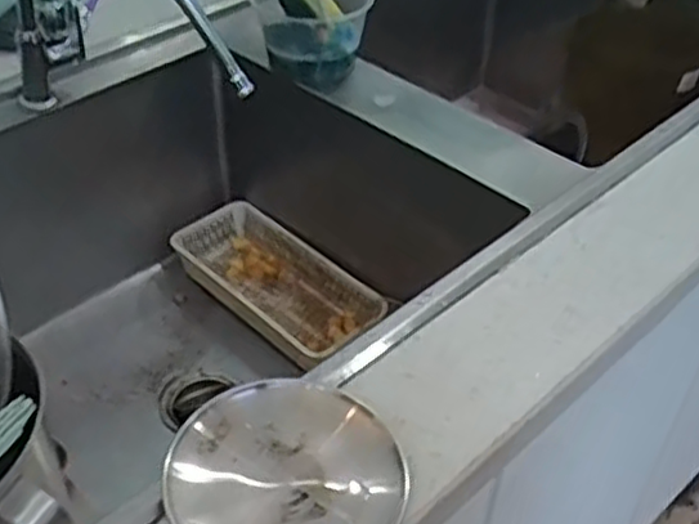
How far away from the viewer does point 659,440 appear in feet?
4.009

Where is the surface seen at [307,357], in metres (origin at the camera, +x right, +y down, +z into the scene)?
(-0.049, 0.110, 0.999)

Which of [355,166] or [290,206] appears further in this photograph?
[290,206]

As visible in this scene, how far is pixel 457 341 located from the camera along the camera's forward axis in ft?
2.227

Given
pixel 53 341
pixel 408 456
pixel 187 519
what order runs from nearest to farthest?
pixel 187 519 < pixel 408 456 < pixel 53 341

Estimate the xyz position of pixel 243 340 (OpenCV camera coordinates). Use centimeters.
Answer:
(-13.3, 9.9, 108.4)

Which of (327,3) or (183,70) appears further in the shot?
(183,70)

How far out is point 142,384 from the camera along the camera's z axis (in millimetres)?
1001

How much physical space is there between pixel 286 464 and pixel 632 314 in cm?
31.1

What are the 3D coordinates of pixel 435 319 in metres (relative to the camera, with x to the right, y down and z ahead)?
(0.069, 0.046, 0.689)

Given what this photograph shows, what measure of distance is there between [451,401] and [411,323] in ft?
0.268

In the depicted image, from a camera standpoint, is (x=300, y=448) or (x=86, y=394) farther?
(x=86, y=394)

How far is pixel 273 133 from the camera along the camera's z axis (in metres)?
1.059

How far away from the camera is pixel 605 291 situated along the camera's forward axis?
29.08 inches

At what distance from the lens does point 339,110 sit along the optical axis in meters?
0.961

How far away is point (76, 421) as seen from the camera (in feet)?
3.069

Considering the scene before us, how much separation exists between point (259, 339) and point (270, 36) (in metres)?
0.364

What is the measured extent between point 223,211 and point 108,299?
18.9cm

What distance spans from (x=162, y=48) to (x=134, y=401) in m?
0.425

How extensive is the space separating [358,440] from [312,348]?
0.444 meters

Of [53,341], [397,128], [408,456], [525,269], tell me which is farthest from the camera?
[53,341]

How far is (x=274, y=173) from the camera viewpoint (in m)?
1.116

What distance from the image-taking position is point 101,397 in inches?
38.42
